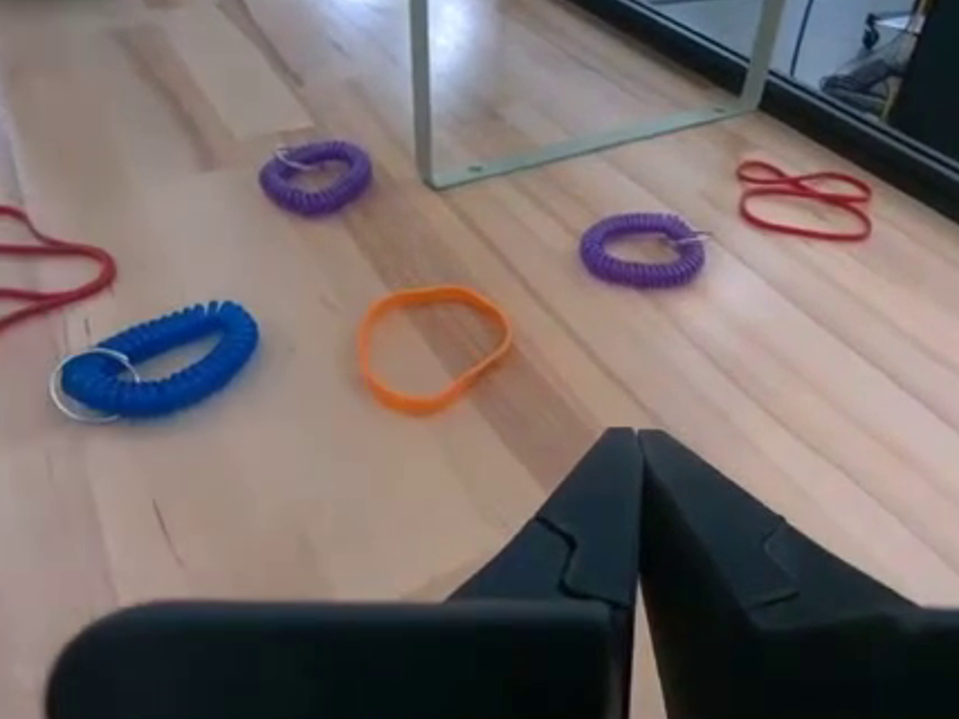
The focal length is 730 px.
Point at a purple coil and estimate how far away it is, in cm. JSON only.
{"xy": [645, 275], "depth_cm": 30.2}
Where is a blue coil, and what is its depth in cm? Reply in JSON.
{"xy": [138, 398], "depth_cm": 22.3}
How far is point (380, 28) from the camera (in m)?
0.498
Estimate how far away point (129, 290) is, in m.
0.272
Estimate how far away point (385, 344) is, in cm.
26.4
